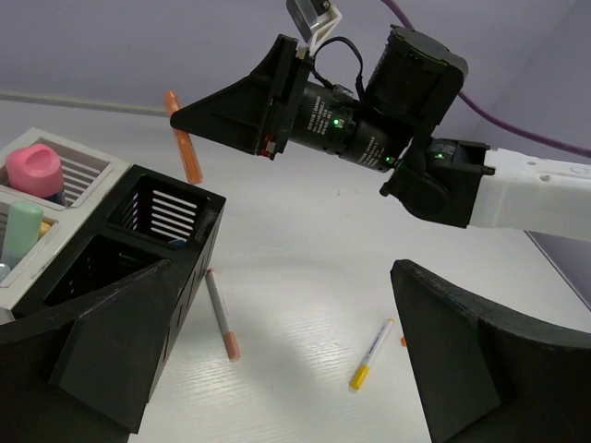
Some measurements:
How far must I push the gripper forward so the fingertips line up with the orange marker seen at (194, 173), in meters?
Roughly 0.164 meters.
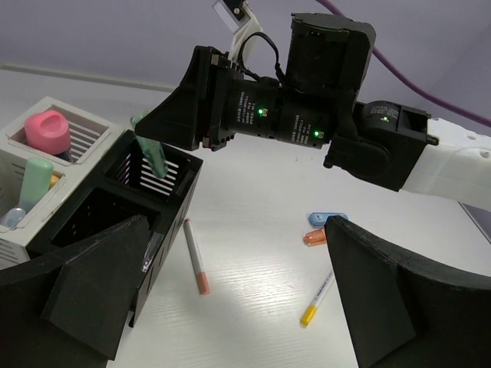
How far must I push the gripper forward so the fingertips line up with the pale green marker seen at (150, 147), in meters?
Roughly 0.183 meters.
